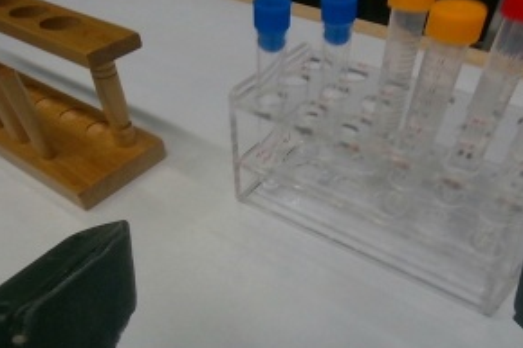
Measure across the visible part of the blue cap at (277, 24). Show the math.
Physical span ≈ 1.4 cm
Endpoints: (255, 24), (289, 24)
Span in the image = 289 - 255 = 34 px
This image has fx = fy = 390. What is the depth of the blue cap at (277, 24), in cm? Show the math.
Distance = focal length × physical span / span in the image = 390 × 1.4 / 34 = 16.1 cm
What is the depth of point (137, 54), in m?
0.392
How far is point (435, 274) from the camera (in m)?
0.208
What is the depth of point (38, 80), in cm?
34.9
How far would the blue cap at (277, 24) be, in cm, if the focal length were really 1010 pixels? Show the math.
Distance = focal length × physical span / span in the image = 1010 × 1.4 / 34 = 41.6 cm
